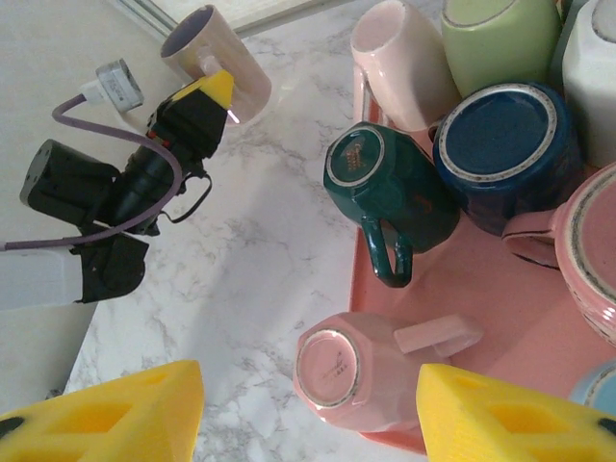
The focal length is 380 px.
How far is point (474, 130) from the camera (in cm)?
25.0
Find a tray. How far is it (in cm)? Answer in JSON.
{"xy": [537, 346], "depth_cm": 26.3}
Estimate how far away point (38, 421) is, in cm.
6.3
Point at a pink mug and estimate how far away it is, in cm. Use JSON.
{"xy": [570, 238], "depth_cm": 17.0}
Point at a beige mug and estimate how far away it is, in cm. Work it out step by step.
Position in the image: (202, 47)
Endpoints: (179, 23), (263, 108)
Apparent span = sqrt((263 - 179)**2 + (108 - 23)**2) = 120 px
Actual span ~ 13.4 cm
Distance from the camera = focal length * actual span / apparent span = 380 * 13.4 / 120 = 42.4 cm
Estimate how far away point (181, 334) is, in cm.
51.0
